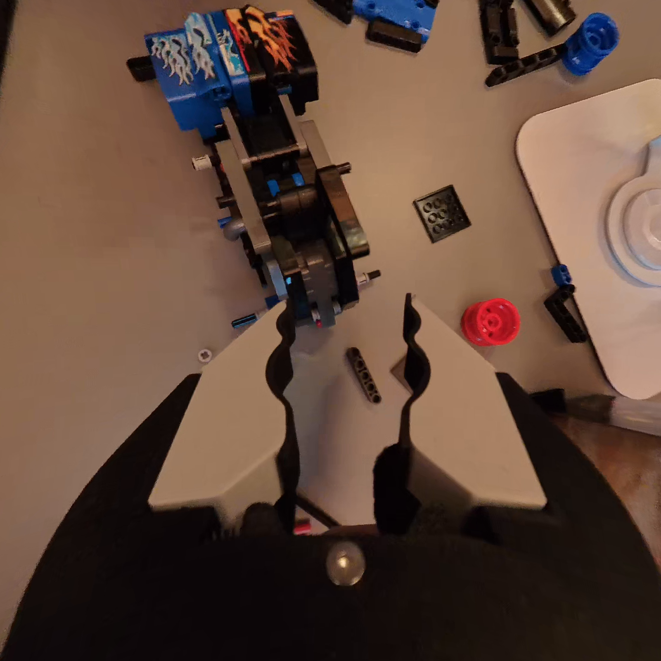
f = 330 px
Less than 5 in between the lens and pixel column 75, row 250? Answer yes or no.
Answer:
no
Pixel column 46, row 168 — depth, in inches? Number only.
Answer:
7.9
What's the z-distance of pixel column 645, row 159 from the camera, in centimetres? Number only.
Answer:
24.9
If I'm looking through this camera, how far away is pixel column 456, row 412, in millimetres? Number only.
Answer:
78
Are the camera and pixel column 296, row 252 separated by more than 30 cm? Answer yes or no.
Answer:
no
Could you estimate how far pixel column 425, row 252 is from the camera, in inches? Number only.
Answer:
8.9
